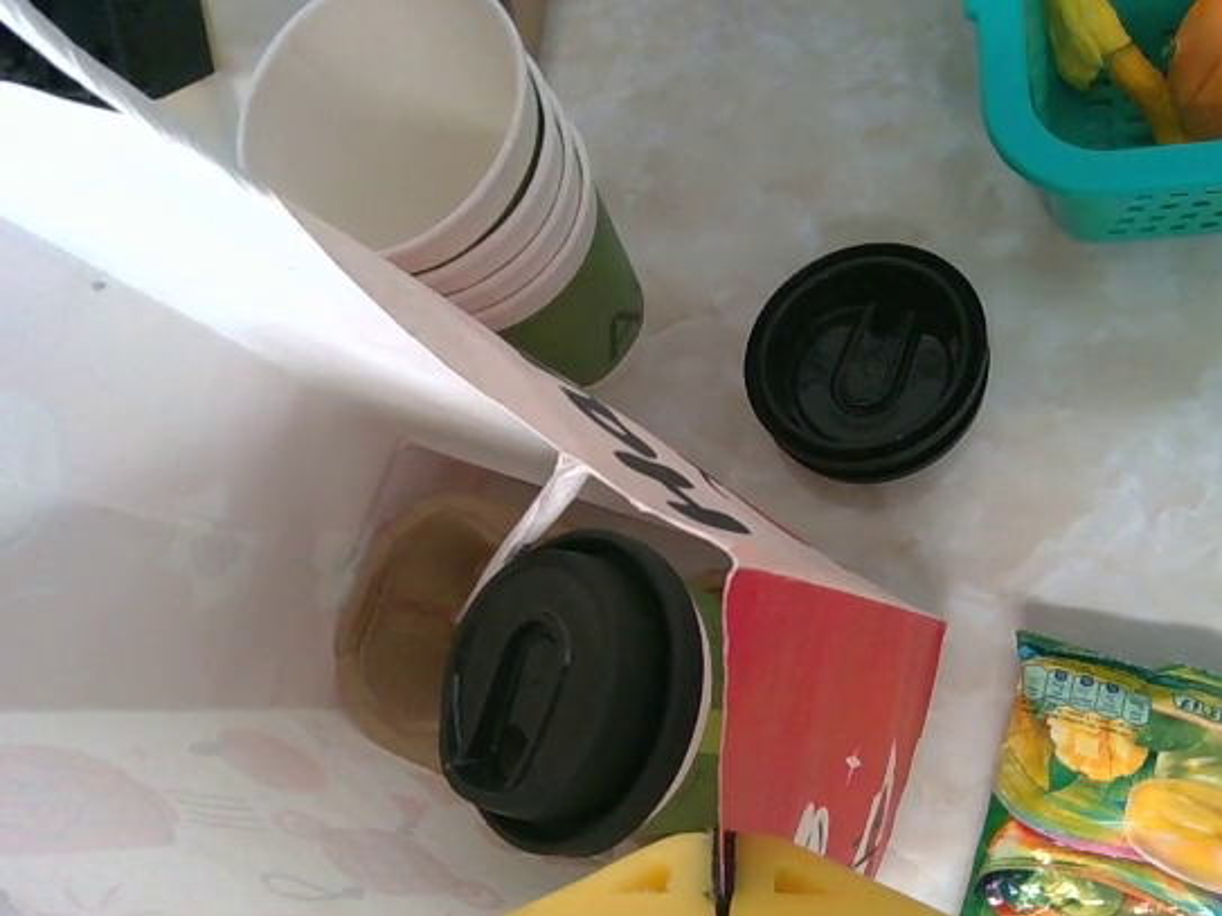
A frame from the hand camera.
> Would the NumPy slice img[:, img.shape[1] // 2:] include the black lid at <867, 354>?
yes
> Scanning this image left to right, as in English, would you reach the teal basket at <1112, 185> after or before the centre?
after
